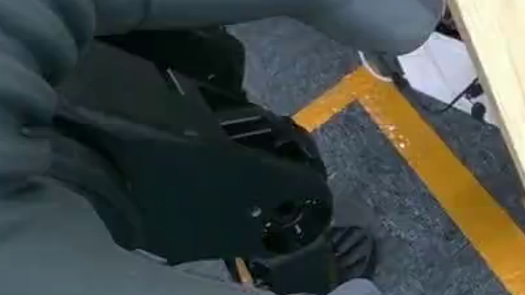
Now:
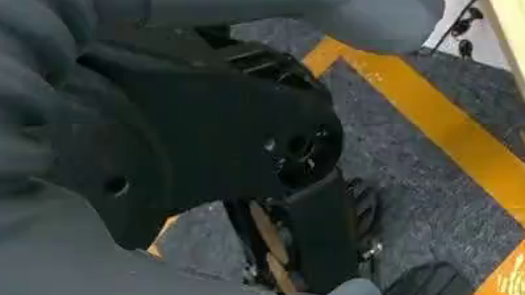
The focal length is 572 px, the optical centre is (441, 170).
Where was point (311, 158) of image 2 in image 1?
[298, 224]
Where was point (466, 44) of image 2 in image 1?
[479, 106]
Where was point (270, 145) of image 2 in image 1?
[256, 212]
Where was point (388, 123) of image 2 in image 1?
[394, 172]
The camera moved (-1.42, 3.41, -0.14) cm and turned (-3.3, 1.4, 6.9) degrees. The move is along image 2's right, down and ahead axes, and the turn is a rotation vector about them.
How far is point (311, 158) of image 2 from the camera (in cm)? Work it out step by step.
Same point in image 1: (298, 224)
Lens distortion: small
With the camera's turn undone = (298, 224) rotated by (3.3, -1.4, -6.9) degrees = (289, 209)
Disparity in y = 209 − 158 = 51 px
Pixels from centre = 209 − 170 = 39 px
Depth = (focal length × move down − pixels from centre × move ahead) / disparity = (572 × 3.41 − 39 × (-0.14)) / 51 = (1950.52 − (-5.46)) / 51 = 1955.98 / 51 = 38.4 cm
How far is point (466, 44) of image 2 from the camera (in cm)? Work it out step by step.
Same point in image 1: (479, 106)
Lens distortion: small
With the camera's turn undone = (479, 106) rotated by (3.3, -1.4, -6.9) degrees = (455, 69)
Disparity in y = 69 − 44 = 25 px
Pixels from centre = 69 − 170 = -101 px
Depth = (focal length × move down − pixels from centre × move ahead) / disparity = (572 × 3.41 − (-101) × (-0.14)) / 25 = (1950.52 − 14.14) / 25 = 1936.38 / 25 = 77.5 cm
